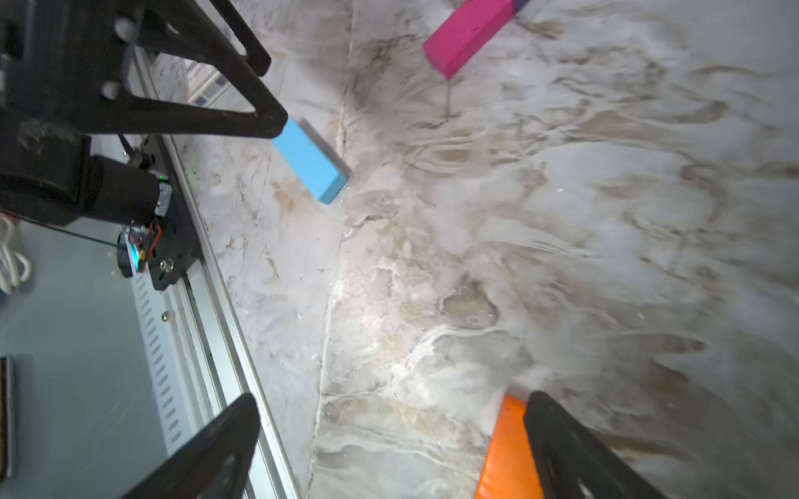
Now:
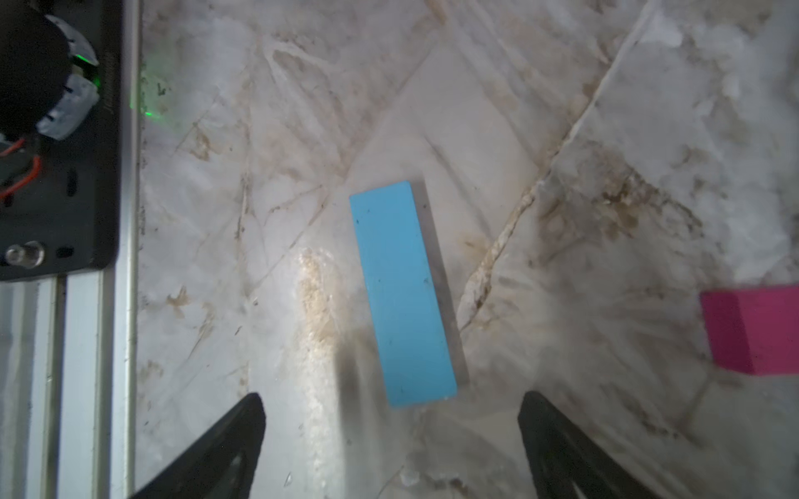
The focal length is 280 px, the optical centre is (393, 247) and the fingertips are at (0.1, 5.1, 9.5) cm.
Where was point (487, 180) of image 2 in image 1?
[326, 94]
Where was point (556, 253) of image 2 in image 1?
[365, 96]
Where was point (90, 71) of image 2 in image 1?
[166, 181]
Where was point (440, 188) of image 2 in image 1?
[310, 113]
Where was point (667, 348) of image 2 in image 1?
[426, 90]
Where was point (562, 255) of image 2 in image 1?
[368, 94]
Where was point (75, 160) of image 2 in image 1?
[173, 220]
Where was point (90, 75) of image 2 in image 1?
[166, 181]
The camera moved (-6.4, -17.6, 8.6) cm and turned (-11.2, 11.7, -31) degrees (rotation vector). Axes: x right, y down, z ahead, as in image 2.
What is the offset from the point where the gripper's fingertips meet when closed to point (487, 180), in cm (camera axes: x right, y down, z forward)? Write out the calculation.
In image 1: (326, 94)
Lens distortion: small
Corrected for the turn = (326, 94) rotated by (11.2, -11.7, 31) degrees = (375, -27)
Disparity in y = -27 - 180 = -207 px
Pixels from centre = -27 - 247 = -274 px
Depth = (focal length * move down - pixels from centre * move ahead) / disparity = (280 * (-17.6) - (-274) * 8.6) / (-207) = (-4928 - (-2356.4)) / (-207) = -2571.6 / (-207) = 12.4 cm
Right of the camera: about 4.1 cm
Down from the camera: about -2.8 cm
Offset = (right, down, depth) - fingertips = (4.1, -2.8, 12.4) - (0.1, 5.1, 9.5) = (4.0, -7.9, 2.9) cm
Is that point where the fingertips would close? no
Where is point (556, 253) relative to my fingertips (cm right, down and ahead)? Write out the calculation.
In image 1: (365, 96)
Lens distortion: small
Corrected for the turn = (365, 96) rotated by (11.2, -11.7, 31) degrees = (412, 8)
Disparity in y = 8 - 253 = -245 px
Pixels from centre = 8 - 247 = -239 px
Depth = (focal length * move down - pixels from centre * move ahead) / disparity = (280 * (-17.6) - (-239) * 8.6) / (-245) = (-4928 - (-2055.4)) / (-245) = -2872.6 / (-245) = 11.7 cm
Right of the camera = (x - centre x) * depth / focal length = (556 - 393) * 11.7 / 280 = 6.8 cm
Down from the camera = (y - centre y) * depth / focal length = (253 - 247) * 11.7 / 280 = 0.3 cm
Offset = (right, down, depth) - fingertips = (6.8, 0.3, 11.7) - (0.1, 5.1, 9.5) = (6.7, -4.8, 2.2) cm
Is that point where the fingertips would close? no
